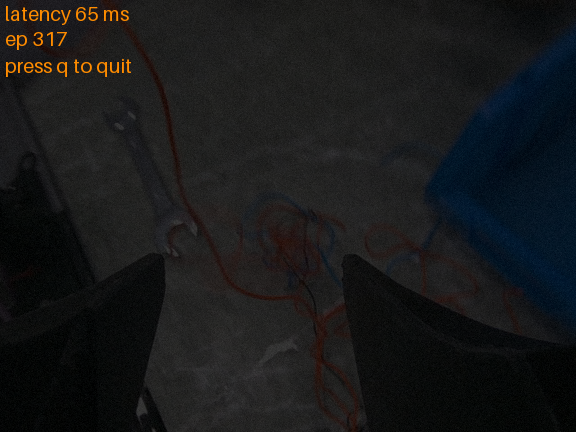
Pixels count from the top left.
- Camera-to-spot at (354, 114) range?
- approx. 37.8 cm
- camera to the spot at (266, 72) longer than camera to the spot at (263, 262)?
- yes
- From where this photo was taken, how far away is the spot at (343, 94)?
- approx. 38.8 cm
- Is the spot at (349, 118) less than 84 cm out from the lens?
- yes
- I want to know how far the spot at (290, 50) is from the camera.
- approx. 42.3 cm
